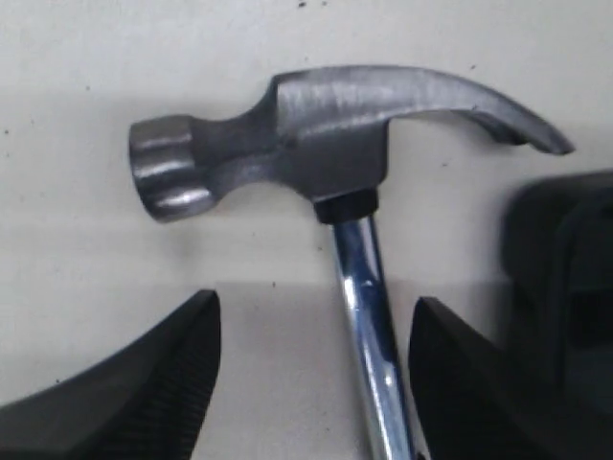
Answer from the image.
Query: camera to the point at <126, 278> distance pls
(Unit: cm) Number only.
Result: 13.1
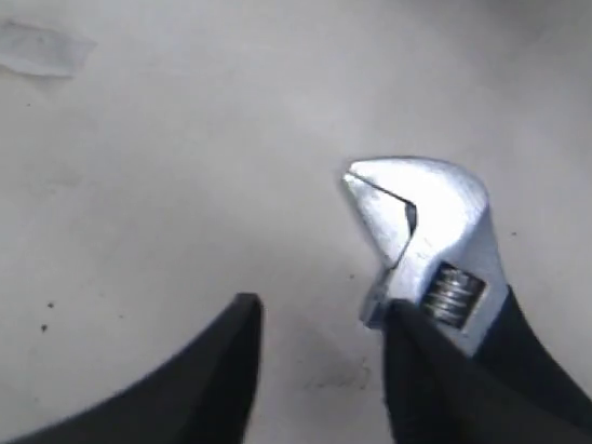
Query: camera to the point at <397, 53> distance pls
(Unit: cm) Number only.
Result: 15.7
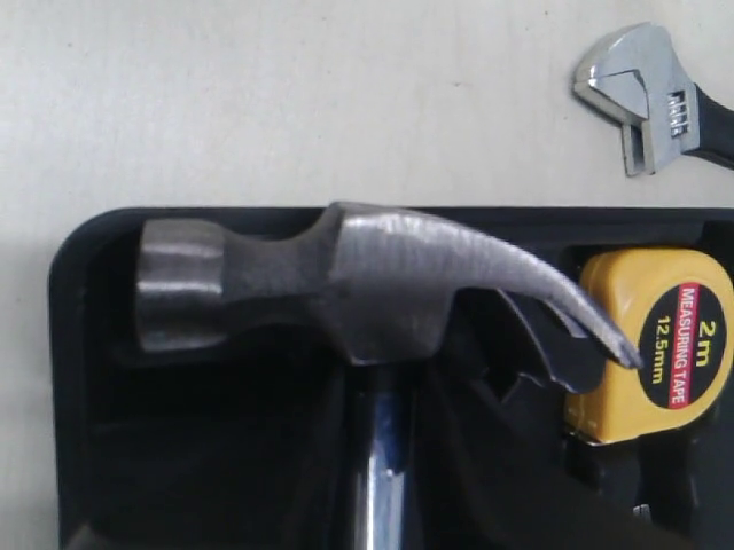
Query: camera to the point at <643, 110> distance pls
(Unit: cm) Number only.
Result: 20.6
